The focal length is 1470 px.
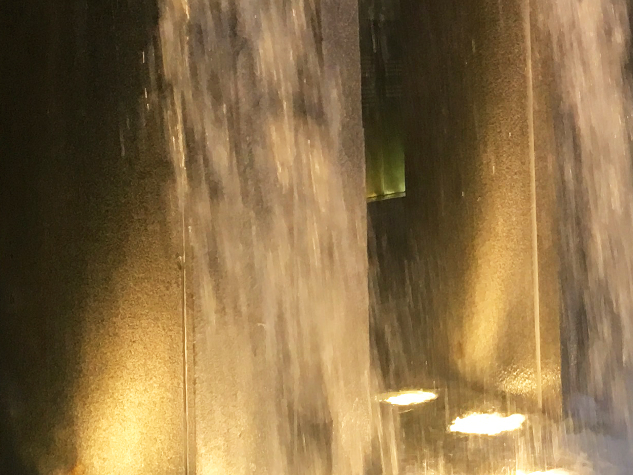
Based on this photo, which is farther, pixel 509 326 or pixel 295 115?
pixel 509 326

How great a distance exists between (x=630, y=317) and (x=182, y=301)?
4178 mm

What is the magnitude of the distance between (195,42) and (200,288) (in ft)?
2.87

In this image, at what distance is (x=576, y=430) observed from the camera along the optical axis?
23.8ft

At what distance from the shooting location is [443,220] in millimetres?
8097

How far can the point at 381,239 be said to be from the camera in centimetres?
1291

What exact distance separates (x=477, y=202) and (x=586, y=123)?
146cm

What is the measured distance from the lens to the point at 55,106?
567cm

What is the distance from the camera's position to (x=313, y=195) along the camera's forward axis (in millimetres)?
5860

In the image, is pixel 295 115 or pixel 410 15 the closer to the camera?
pixel 295 115

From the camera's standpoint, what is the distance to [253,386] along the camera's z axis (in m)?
5.51

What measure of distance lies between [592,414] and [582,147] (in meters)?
1.81

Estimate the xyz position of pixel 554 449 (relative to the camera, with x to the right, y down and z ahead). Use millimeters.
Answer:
(1129, 1005, 6888)

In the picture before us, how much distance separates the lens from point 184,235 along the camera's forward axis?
5.23m

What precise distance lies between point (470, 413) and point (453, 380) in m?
0.62

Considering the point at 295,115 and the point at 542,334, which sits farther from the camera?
the point at 542,334

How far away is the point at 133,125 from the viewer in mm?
5323

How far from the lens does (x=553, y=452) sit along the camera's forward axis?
683 centimetres

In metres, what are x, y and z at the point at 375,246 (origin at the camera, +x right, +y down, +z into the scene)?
(0.51, 0.08, 12.84)

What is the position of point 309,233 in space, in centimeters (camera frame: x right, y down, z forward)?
(-3, -2, 584)

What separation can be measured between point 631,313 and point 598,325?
577 millimetres
